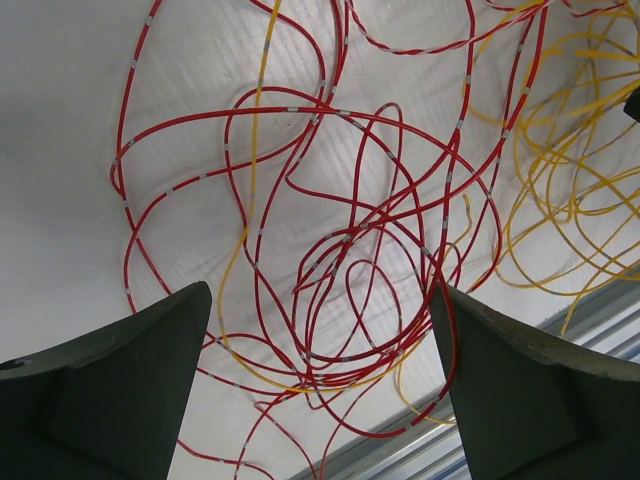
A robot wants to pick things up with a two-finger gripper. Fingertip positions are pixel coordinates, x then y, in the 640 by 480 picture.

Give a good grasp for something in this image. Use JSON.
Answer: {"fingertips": [[358, 294], [418, 361]]}

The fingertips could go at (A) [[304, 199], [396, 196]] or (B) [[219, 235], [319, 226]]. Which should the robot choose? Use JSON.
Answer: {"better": "A", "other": "misses"}

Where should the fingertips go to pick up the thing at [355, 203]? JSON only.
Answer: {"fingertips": [[318, 162], [409, 164]]}

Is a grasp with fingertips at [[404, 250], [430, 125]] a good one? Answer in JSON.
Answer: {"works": false, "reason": "slips"}

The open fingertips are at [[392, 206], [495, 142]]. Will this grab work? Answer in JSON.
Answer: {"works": false, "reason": "slips"}

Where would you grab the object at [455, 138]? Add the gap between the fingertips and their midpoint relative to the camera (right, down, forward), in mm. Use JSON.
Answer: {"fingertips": [[427, 230], [463, 109]], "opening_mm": 59, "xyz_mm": [64, -35, 182]}

